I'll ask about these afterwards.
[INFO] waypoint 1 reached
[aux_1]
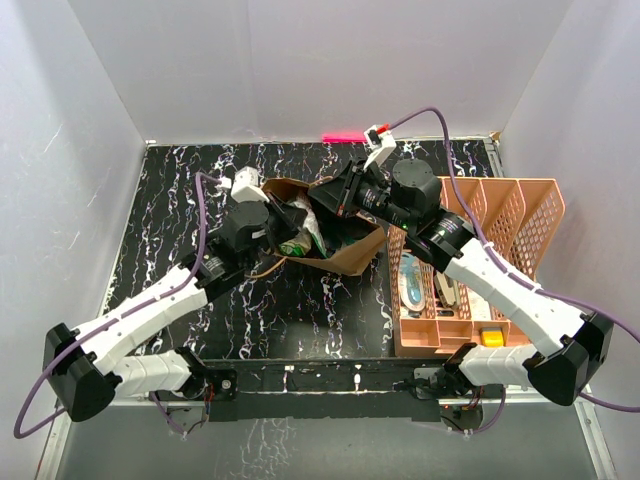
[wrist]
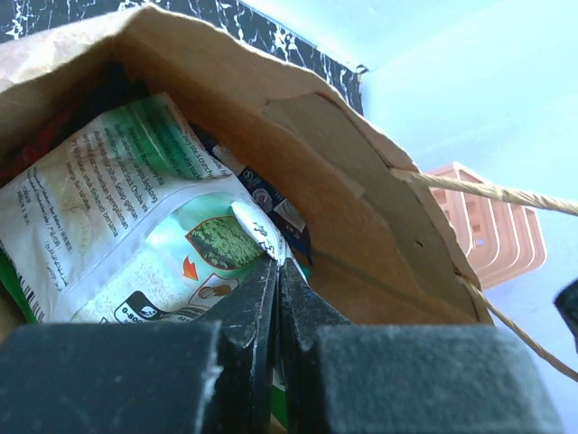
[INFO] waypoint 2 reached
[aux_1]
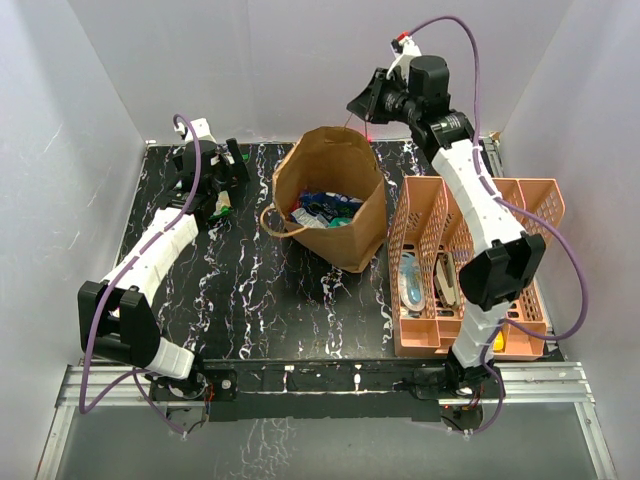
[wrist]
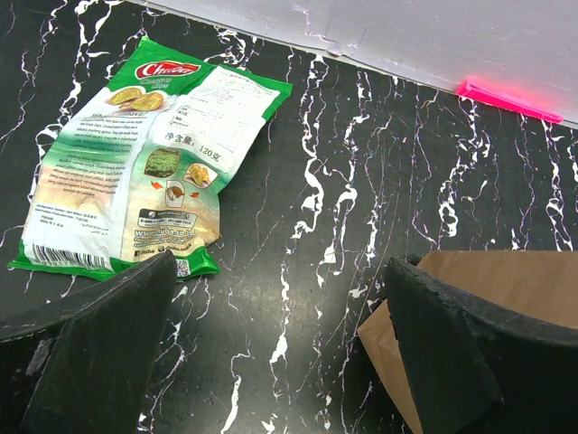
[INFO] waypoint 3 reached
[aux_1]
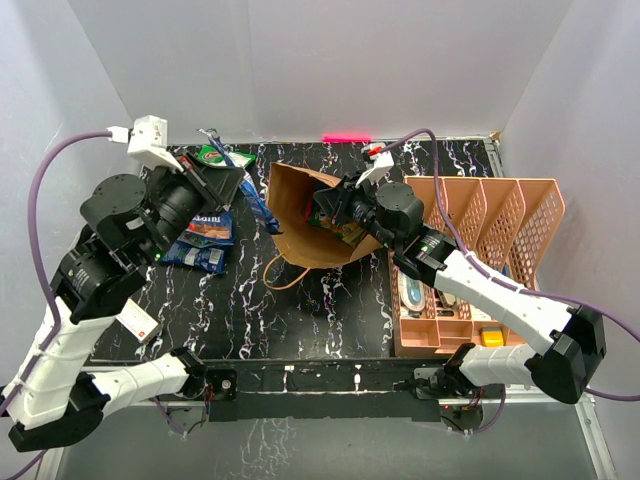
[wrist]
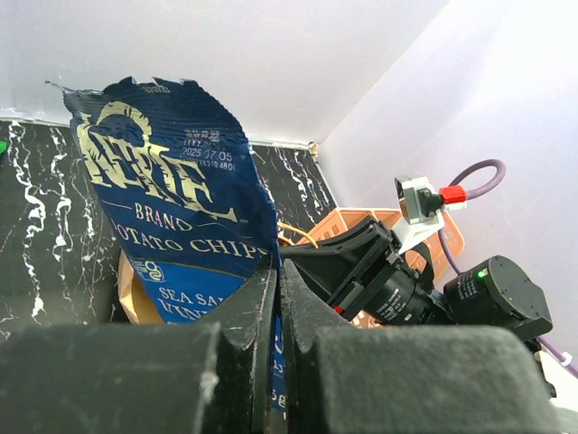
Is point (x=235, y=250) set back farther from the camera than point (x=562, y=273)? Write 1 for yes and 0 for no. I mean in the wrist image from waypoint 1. 0
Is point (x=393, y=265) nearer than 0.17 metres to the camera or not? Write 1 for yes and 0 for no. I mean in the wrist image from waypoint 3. 0
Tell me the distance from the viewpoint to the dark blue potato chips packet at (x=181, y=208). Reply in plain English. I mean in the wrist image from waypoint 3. Roughly 0.154 metres.
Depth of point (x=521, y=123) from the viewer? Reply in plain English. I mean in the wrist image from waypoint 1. I'd estimate 0.633 metres.
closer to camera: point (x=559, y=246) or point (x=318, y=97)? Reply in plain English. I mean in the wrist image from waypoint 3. I'd say point (x=559, y=246).
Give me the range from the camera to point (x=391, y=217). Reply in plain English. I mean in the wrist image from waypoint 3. Around 0.681 metres.
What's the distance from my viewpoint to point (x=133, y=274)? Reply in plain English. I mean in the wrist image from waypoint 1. 0.135 metres or so.
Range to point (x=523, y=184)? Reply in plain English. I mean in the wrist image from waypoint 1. Maybe 0.622 metres.
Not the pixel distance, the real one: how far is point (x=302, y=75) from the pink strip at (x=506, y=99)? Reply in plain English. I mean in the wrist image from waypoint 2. Roughly 0.286 metres.
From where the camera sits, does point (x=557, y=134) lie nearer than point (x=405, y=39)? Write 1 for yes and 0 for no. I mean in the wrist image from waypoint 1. 1
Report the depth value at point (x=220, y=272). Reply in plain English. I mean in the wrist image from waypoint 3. Roughly 0.166 metres.
